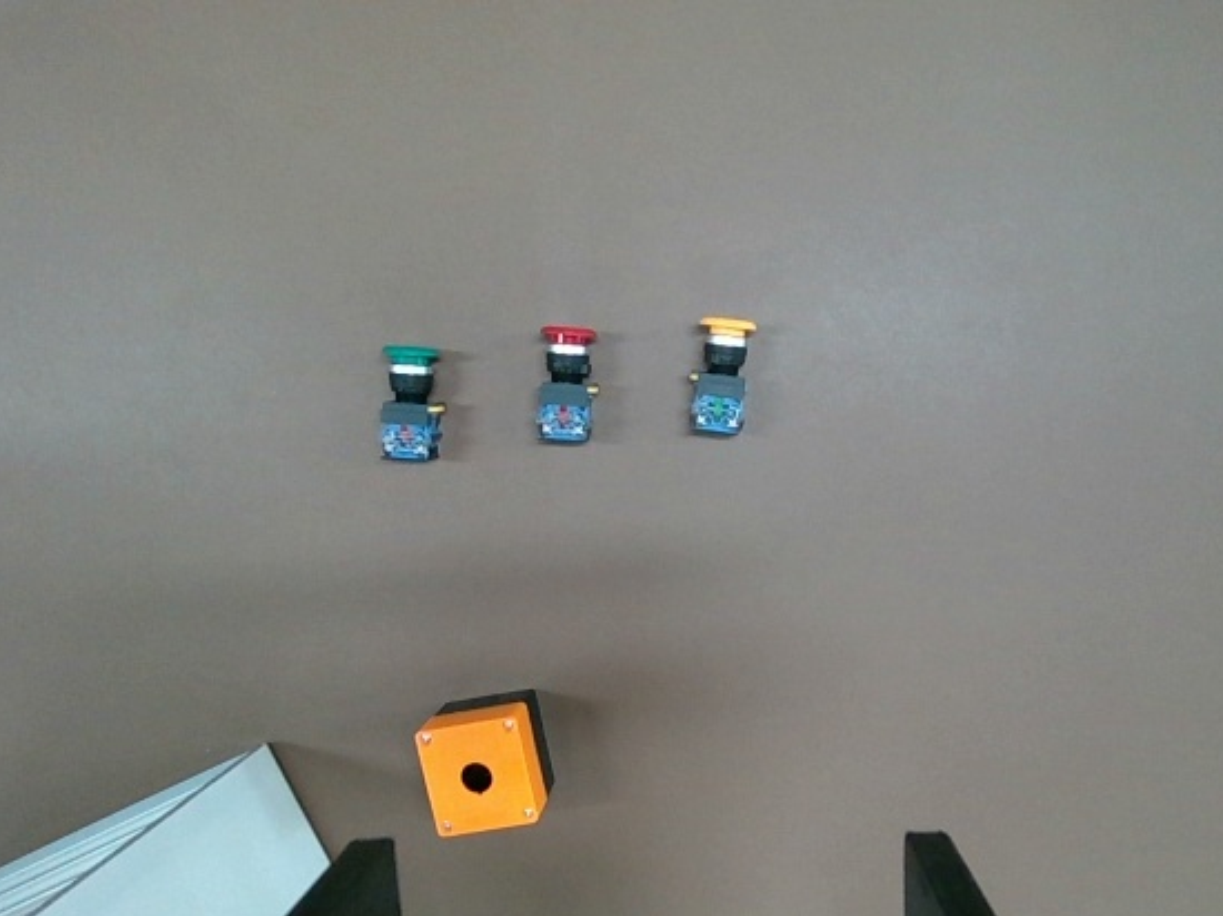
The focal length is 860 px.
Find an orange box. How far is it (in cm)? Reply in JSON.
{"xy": [483, 750], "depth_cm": 58.6}
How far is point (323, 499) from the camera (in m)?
0.628
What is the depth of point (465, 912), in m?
0.674
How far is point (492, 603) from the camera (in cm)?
63.7
